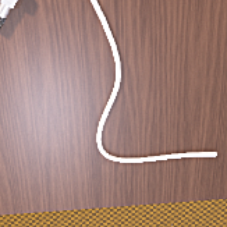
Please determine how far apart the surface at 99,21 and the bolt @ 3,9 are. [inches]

about 3.3 in

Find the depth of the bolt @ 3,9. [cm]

about 35.3 cm

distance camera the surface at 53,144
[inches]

about 17.6 in

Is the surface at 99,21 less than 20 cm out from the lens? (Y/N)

N

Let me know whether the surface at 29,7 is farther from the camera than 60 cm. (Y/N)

N

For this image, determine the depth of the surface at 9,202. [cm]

about 47.9 cm

